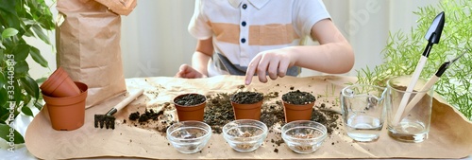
Q: Estimate the distance from the camera to the terracotta pot at (67,110). Measure in centimetres.
A: 143 centimeters
Q: With the gripper opened to 5 centimeters, will the drinking glass with water at (362,111) fit between the fingers? Reply YES or NO.
A: NO
Q: The glass bowl at (244,134): how wide? Measure in centimetres.
A: 7 centimeters
